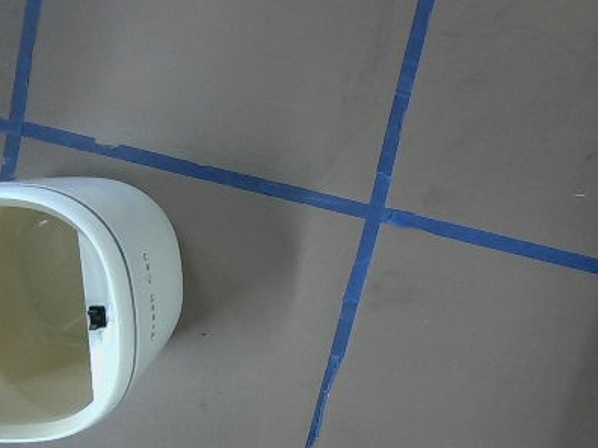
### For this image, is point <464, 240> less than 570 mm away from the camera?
Yes

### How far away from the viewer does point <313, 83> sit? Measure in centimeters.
45.0

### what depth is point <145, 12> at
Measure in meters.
0.454

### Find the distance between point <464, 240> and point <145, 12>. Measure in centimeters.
25.1

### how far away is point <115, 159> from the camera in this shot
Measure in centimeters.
47.1

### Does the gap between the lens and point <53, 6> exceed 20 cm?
Yes

